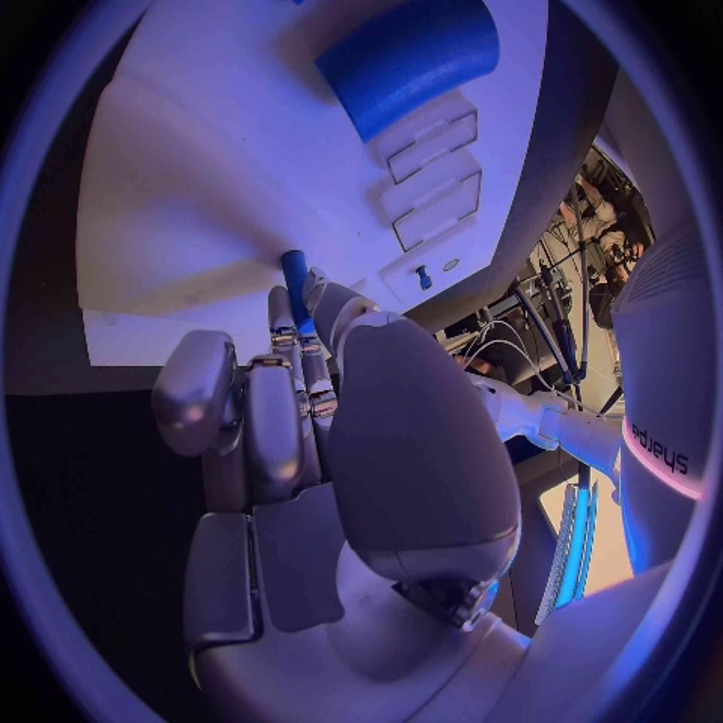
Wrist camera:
The distance from the camera to the peg at pixel (x=294, y=291) is 12.3 cm.
Measured in 3D, the distance from pixel (x=198, y=252) to pixel (x=333, y=187) is 8.6 cm.
Pixel (x=280, y=214) lies at roughly 10.3 cm from the camera.
Measured from the camera, the farther of pixel (x=345, y=186) and pixel (x=222, y=315) is pixel (x=222, y=315).
